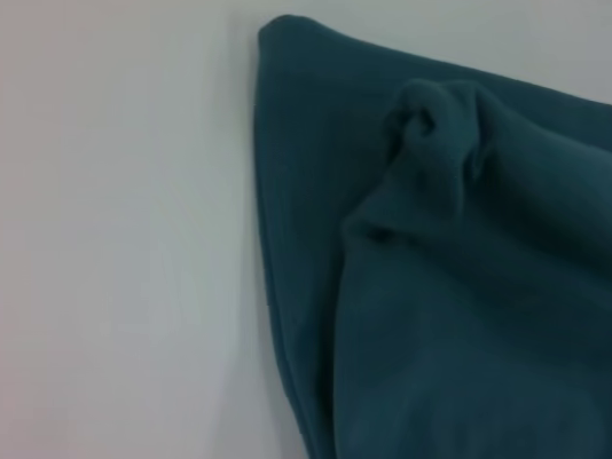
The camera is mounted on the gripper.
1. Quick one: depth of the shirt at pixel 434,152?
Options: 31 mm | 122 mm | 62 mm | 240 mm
240 mm
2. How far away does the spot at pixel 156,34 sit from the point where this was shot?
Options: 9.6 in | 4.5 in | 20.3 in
9.6 in
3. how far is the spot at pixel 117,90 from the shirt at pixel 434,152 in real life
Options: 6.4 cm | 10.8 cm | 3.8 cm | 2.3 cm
10.8 cm
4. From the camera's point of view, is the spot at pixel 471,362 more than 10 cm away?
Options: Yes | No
Yes
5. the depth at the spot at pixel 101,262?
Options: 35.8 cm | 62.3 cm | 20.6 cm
20.6 cm
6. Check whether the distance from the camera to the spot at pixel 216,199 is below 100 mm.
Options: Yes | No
No
